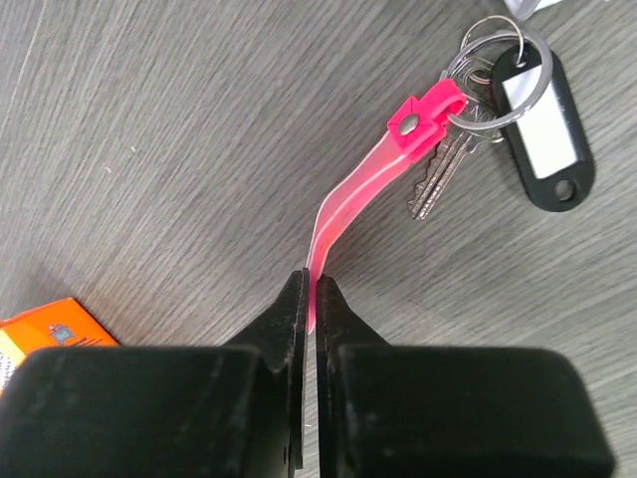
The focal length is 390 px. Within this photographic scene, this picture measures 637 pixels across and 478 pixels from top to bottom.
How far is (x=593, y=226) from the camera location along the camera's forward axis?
11.5 cm

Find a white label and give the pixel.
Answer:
(543, 127)

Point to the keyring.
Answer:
(371, 177)

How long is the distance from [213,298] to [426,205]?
0.106 meters

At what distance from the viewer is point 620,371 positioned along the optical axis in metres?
0.124

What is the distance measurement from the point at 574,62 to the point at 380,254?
0.081 metres

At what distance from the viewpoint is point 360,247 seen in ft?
0.477

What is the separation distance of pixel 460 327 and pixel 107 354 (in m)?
0.128

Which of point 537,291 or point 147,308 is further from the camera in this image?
point 147,308

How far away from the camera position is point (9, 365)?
0.627 feet

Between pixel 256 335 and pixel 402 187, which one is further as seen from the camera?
pixel 402 187

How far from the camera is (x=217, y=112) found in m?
0.151

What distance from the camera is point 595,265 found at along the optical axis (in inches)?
4.63

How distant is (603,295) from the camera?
0.119 m

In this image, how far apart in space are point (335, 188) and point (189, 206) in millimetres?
69

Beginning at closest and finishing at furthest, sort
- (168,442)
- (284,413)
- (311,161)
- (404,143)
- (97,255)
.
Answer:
(168,442) < (284,413) < (404,143) < (311,161) < (97,255)

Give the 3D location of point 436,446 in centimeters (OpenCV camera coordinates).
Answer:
(0.9, 1.6, 3.0)

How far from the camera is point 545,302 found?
4.98 inches

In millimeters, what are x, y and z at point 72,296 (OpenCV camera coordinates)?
(-143, 33, 223)
